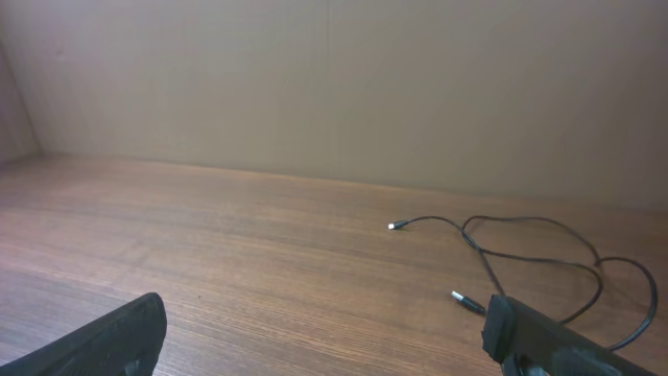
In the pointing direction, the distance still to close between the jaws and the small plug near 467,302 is 201 mm.
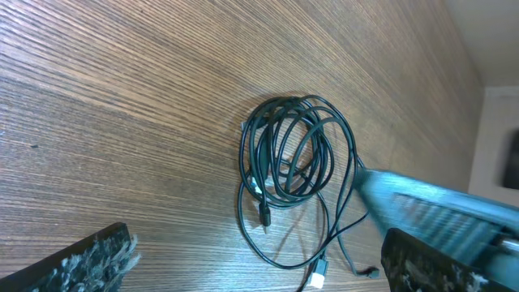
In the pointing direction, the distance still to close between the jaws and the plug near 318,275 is 130 mm.
